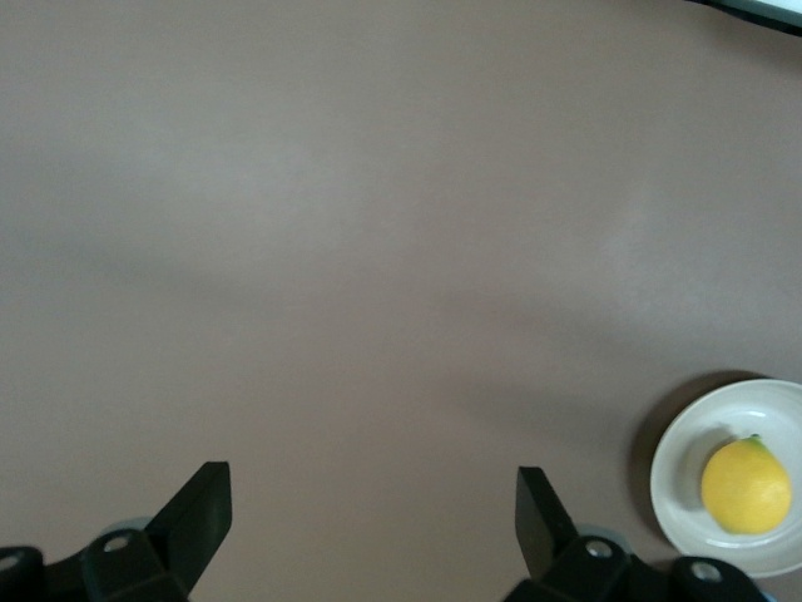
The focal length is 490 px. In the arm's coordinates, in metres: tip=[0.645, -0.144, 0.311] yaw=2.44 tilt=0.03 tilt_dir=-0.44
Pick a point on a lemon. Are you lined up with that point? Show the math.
Lemon: pixel (744, 482)
Spot straight below the gripper: (404, 339)
Offset right in the picture ≈ 0.296 m
Offset up in the picture ≈ -0.119 m
Picture right, in the arm's axes = (cos(yaw), sin(yaw)) = (cos(2.44), sin(2.44)) = (-0.764, 0.645)
Picture up, in the arm's axes = (-sin(yaw), cos(yaw)) = (-0.645, -0.764)
Move = offset right * picture right + offset up * picture up = 0.296 * (-0.764, 0.645) + (-0.119) * (-0.645, -0.764) = (-0.149, 0.282) m
Target = tip + move = (0.645, -0.144) + (-0.149, 0.282) = (0.496, 0.138) m
Length of the move = sqrt((-0.149)^2 + 0.282^2) = 0.319 m
Lined up (within 0.02 m)? 0.319 >= 0.02, so no
